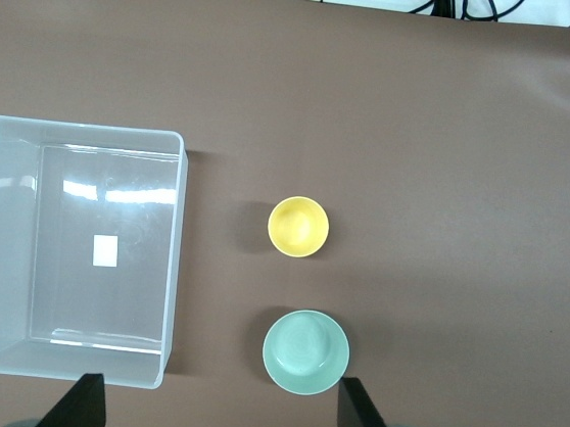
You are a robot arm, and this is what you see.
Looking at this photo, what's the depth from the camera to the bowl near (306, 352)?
approximately 59.5 centimeters
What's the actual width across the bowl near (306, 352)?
approximately 12.7 centimeters
